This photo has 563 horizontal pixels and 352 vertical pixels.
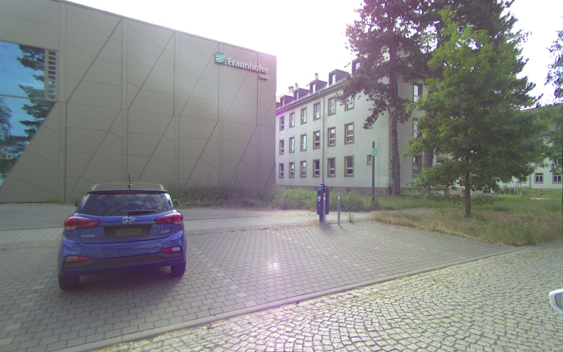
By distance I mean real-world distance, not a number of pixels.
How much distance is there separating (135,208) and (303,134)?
121ft

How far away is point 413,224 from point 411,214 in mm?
1053

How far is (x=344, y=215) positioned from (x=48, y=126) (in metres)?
14.9

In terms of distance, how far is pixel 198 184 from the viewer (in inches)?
606

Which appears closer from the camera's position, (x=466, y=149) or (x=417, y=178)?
(x=466, y=149)

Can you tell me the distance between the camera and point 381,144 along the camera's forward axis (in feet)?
89.6

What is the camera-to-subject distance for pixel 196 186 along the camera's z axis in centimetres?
1560

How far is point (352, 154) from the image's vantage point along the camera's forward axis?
30590 millimetres

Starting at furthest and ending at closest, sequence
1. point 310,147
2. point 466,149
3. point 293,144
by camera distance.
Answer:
point 293,144 → point 310,147 → point 466,149

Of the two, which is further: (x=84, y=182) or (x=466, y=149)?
(x=84, y=182)

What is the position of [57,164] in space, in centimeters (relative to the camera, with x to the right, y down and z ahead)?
(-1140, -66, 1452)

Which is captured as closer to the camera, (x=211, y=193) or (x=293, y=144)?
(x=211, y=193)

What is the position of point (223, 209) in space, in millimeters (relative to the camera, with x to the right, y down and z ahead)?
(-2721, 1345, 13053)

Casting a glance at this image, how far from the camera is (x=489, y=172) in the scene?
9.65m

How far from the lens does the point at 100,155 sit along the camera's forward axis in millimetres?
15456

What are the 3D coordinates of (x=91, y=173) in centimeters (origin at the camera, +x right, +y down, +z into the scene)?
(-1013, -23, 1525)

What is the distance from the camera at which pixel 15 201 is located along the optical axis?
532 inches

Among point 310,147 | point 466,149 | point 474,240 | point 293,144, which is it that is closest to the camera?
point 474,240

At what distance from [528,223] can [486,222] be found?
100 centimetres

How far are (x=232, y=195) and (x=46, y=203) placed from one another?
839 cm

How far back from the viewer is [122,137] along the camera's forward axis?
16.0m

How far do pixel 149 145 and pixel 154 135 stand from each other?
26.3 inches

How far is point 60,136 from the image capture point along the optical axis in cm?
1460
